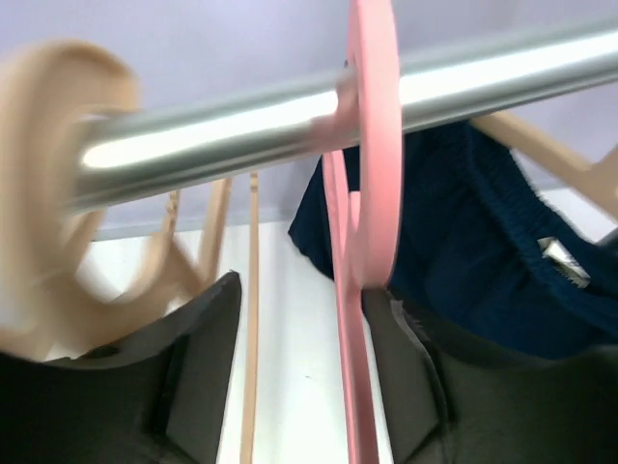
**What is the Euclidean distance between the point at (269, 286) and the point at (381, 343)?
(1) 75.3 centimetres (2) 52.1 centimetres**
2

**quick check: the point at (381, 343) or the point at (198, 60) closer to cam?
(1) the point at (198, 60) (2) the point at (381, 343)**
2

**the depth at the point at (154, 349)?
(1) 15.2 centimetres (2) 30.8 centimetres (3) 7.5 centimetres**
3

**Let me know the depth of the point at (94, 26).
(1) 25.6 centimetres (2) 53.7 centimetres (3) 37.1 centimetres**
3

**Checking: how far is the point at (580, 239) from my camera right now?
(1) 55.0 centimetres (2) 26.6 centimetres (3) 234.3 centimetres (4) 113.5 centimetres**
2

